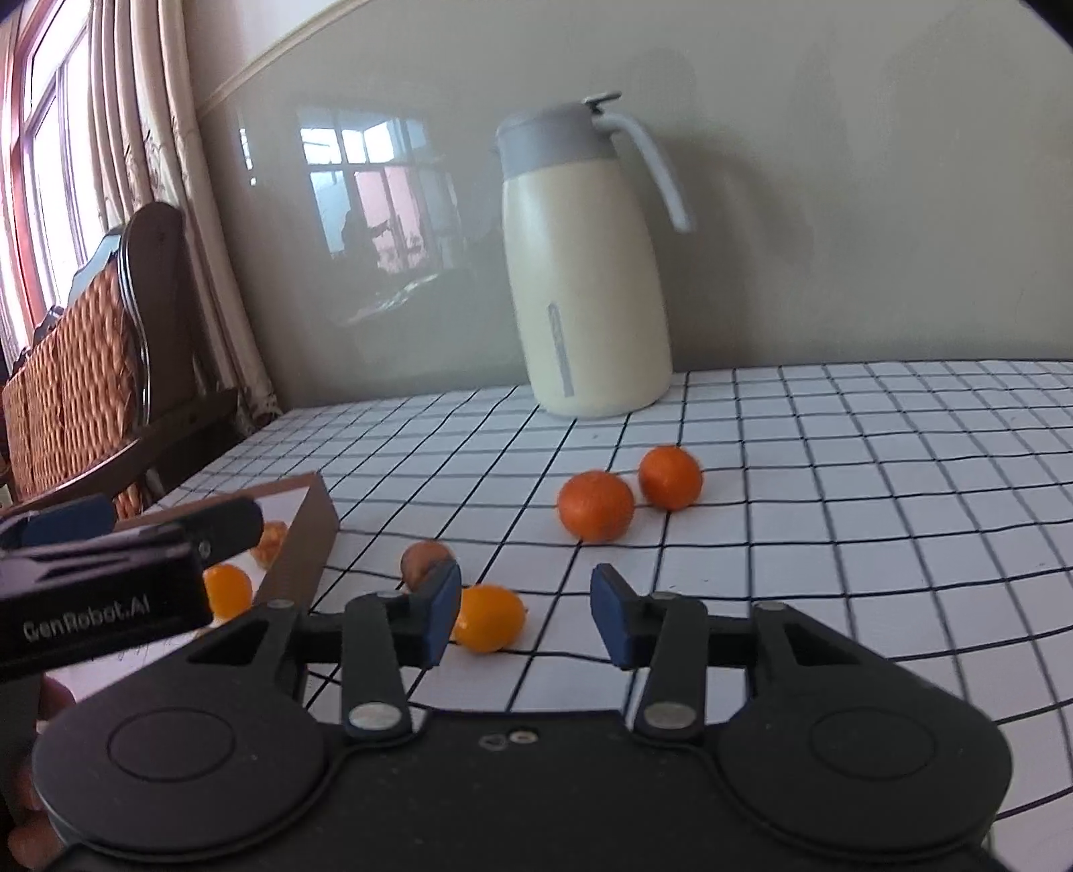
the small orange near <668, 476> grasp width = 36 mm.
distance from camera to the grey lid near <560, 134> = 334 mm.
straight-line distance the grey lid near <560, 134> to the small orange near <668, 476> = 276 mm.
